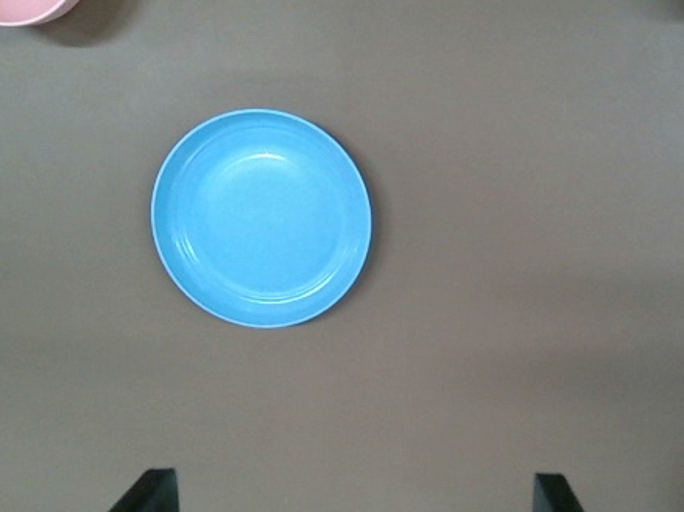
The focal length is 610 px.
> What distance separates the spot at column 329, row 164 from the camera? A rough figure will do.
The spot at column 329, row 164 sits 55 centimetres from the camera.
> camera to the spot at column 45, row 240 distance pls
A rough figure will do.
From the viewpoint of this photo, the spot at column 45, row 240 is 60 centimetres away.
> How far is the spot at column 329, row 164 located from the spot at column 365, row 416? A rough figure will do.
A string stretched from the spot at column 329, row 164 to the spot at column 365, row 416 would measure 25 centimetres.
> Checking: how far is the spot at column 45, row 240 from the spot at column 267, row 322? A rough figure will do.
The 3D distance between the spot at column 45, row 240 and the spot at column 267, row 322 comes to 23 centimetres.
> For this image, determine the depth of the spot at column 455, row 72. A rough figure will do.
Looking through the camera, the spot at column 455, row 72 is about 53 centimetres away.
> Estimate how far the spot at column 271, row 179 lies from the spot at column 33, row 157 in the physical scene. A rough figure will do.
Straight-line distance, the spot at column 33, row 157 to the spot at column 271, row 179: 22 centimetres.
> From where this photo was taken, how far away is the spot at column 271, row 179? A rough figure will do.
The spot at column 271, row 179 sits 56 centimetres from the camera.
> Please report the distance between the lens and the spot at column 267, row 322. A rough figure will do.
The camera's distance to the spot at column 267, row 322 comes out to 57 centimetres.
